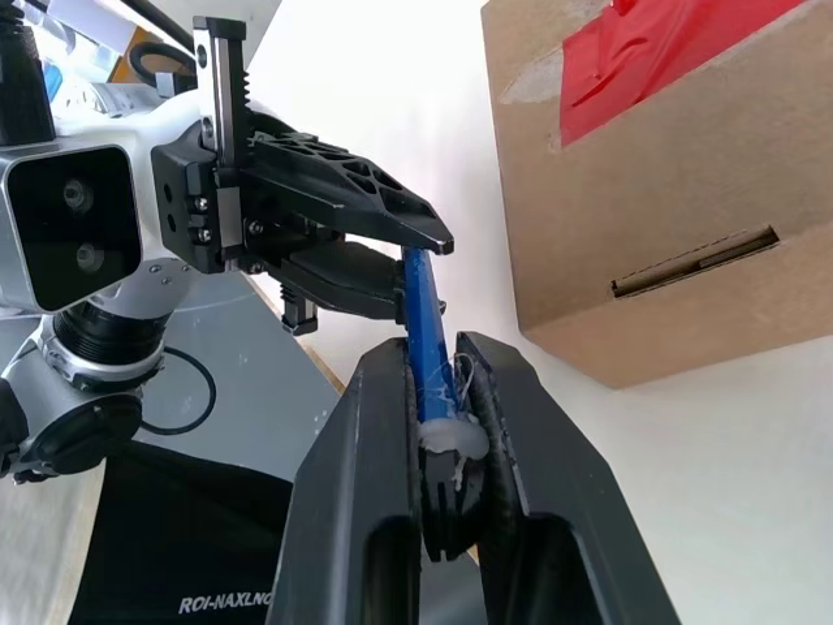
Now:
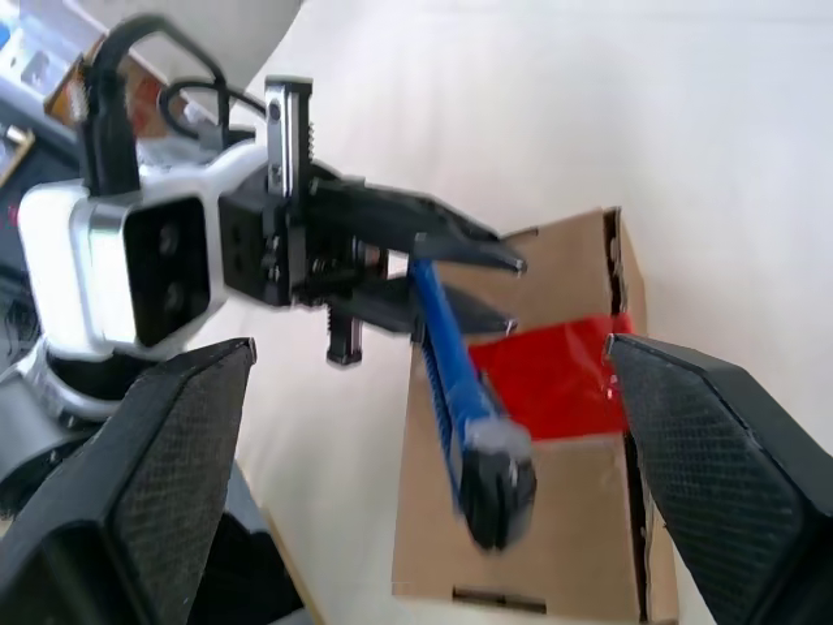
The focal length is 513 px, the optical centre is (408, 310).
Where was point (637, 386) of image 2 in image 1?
on the gripper
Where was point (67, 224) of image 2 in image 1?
out of view
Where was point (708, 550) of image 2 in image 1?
on the gripper
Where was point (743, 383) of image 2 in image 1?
on the gripper
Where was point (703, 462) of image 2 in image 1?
on the gripper
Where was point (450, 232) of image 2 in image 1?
moved
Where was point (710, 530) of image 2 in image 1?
on the gripper
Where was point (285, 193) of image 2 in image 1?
moved
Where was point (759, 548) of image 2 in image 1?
on the gripper
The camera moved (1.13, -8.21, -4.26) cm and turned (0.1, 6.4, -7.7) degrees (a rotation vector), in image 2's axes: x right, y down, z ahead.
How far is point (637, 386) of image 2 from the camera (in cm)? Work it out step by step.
In image 1: it moves with the camera, so can't triangulate
Depth by eye ≈ 9.2 cm
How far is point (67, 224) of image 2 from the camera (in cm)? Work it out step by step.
In image 1: out of view, so can't triangulate
Depth by eye ≈ 12.9 cm
